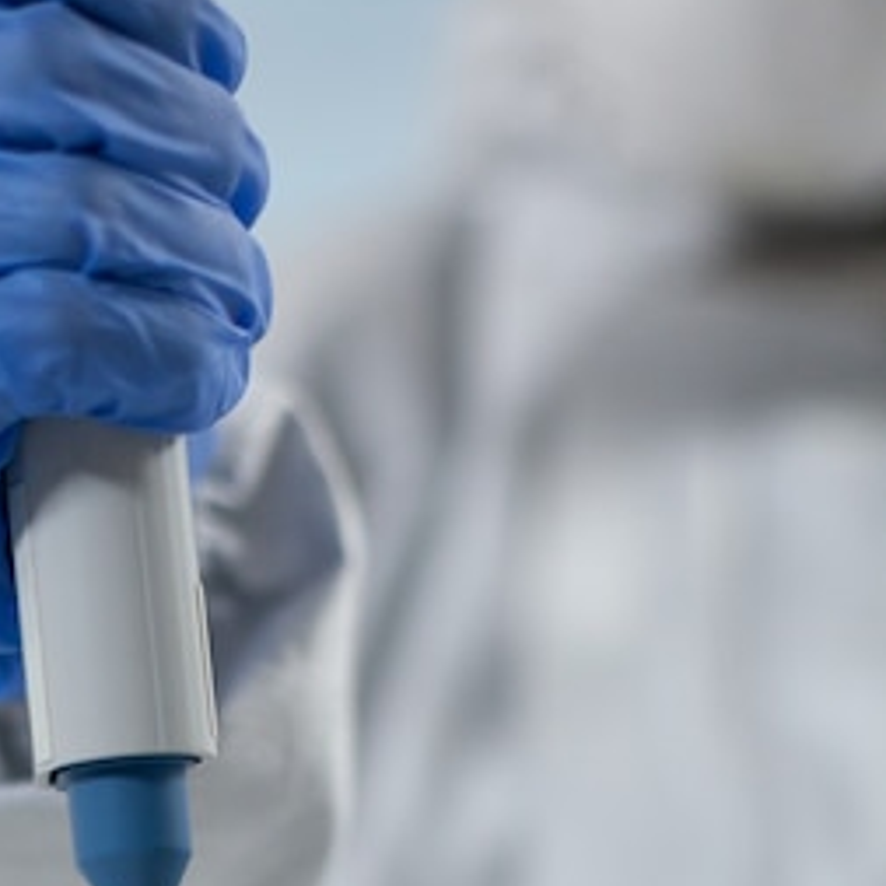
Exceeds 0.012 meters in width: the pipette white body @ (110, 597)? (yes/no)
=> Yes.
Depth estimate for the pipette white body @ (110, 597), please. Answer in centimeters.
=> I'd estimate 51.0 centimeters.
